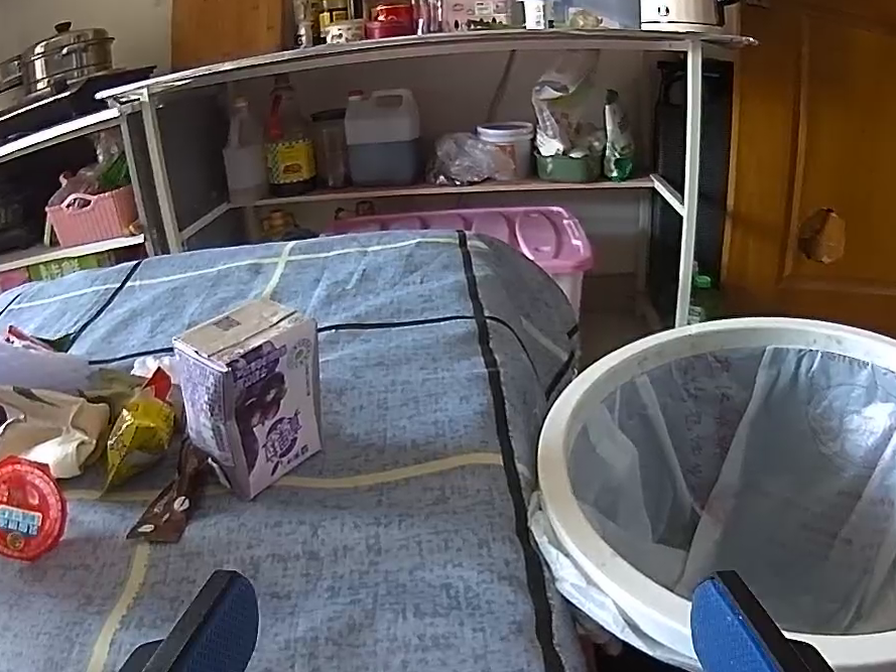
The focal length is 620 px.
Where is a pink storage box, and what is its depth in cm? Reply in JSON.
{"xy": [548, 237], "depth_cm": 112.8}
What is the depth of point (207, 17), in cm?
116.3
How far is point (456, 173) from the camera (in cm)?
126.7
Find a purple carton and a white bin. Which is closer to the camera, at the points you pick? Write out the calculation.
Purple carton: at (246, 369), depth ~ 23.1 cm
White bin: at (822, 459), depth ~ 33.7 cm
Comparison: 23.1 < 33.7
Closer to the camera: purple carton
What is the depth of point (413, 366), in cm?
34.7
